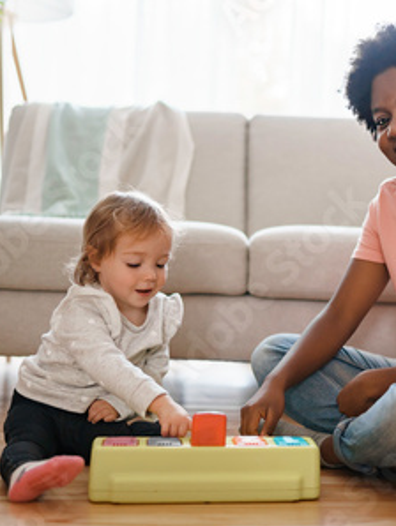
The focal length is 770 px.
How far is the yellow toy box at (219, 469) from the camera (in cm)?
110.9
